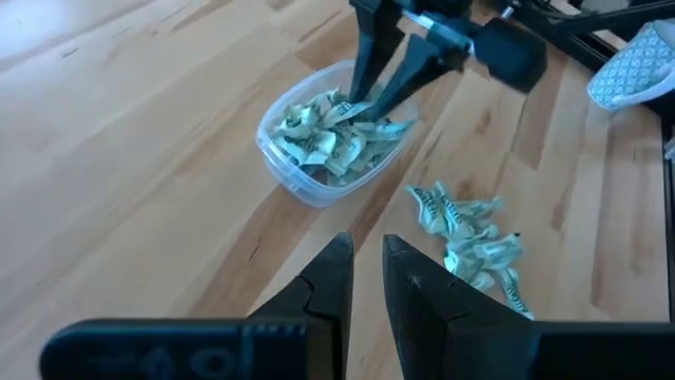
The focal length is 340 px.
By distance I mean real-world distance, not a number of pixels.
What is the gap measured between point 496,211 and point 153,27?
38.8 cm

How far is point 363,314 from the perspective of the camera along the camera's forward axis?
0.857 feet

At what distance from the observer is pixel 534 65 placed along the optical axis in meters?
0.200

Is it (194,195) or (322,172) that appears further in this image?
(322,172)

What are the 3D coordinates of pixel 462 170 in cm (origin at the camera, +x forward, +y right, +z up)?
(36.6, 13.2, 2.5)

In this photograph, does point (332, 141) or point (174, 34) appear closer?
point (332, 141)

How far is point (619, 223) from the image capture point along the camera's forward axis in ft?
1.340

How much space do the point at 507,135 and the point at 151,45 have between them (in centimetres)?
40.3

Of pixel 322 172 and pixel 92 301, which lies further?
pixel 322 172

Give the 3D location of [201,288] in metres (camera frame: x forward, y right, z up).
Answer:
(0.235, -0.095, -0.066)

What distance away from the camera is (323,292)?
0.224 feet

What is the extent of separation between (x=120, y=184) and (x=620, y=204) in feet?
1.795

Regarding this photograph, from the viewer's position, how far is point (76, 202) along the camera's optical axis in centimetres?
23.6

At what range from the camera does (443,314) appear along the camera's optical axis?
0.202 feet

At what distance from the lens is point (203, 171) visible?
0.905 feet

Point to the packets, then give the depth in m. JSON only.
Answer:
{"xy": [371, 101], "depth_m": 0.296}

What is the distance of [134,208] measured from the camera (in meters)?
0.246

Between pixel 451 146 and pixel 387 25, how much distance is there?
165 mm
